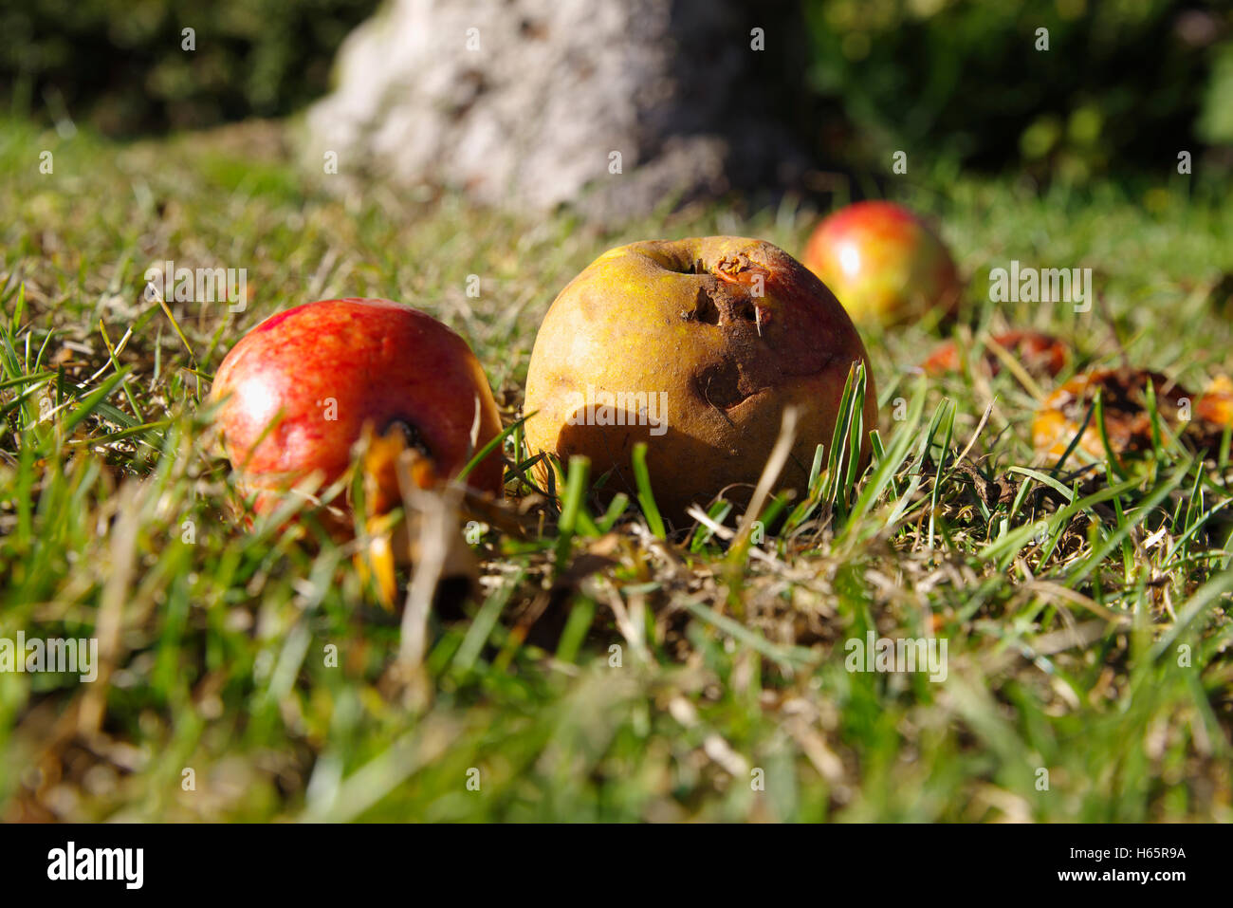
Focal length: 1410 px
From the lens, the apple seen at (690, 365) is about thirty-two centimetres away.
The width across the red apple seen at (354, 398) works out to six centimetres.
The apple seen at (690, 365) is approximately eight centimetres in width.
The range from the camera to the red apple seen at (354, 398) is thirty centimetres.
